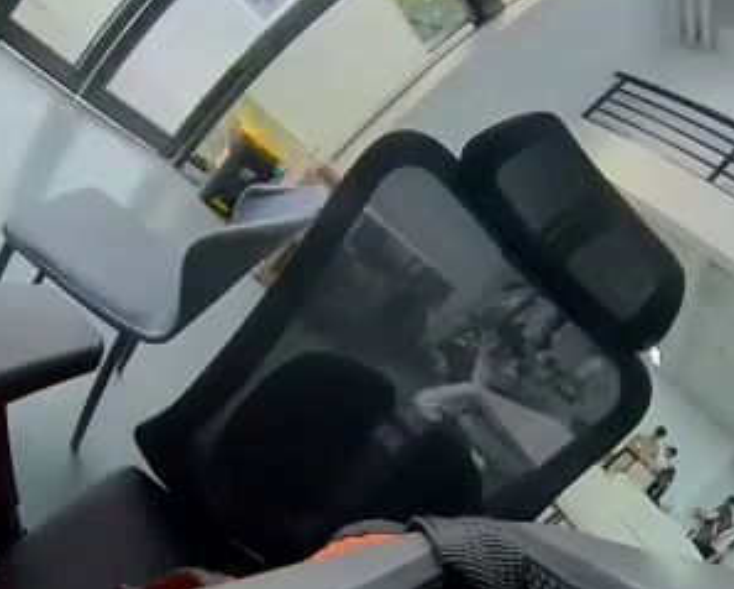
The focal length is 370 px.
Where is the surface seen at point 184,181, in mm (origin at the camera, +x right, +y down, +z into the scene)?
(-1281, -759, 2646)

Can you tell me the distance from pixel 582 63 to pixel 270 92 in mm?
2741

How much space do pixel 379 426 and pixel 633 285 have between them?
33.4 centimetres

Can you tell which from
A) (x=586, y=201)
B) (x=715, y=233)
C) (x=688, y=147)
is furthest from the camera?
(x=688, y=147)

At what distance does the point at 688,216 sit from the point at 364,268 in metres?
2.938

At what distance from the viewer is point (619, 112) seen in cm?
292.9

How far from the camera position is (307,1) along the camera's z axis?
230.7 centimetres

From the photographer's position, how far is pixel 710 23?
2.285 m

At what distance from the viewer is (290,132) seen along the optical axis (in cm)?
283.5

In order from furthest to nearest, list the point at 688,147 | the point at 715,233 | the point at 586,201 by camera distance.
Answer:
the point at 688,147 > the point at 715,233 > the point at 586,201

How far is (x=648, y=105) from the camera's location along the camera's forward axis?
8.956ft

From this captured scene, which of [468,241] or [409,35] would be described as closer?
[468,241]

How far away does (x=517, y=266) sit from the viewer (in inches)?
14.99

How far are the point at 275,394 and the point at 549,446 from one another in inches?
11.77

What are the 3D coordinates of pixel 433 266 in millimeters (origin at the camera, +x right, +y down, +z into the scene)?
(66, -29, 379)

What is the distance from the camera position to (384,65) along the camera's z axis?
2773 millimetres

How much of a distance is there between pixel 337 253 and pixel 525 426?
271mm

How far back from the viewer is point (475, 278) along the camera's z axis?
1.244ft

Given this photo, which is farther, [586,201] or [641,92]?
[641,92]

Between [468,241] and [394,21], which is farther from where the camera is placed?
[394,21]

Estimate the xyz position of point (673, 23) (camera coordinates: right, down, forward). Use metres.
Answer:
(3.032, -3.198, 2.726)

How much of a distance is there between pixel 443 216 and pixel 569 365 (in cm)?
21.9

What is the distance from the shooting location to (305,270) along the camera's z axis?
37.6 centimetres
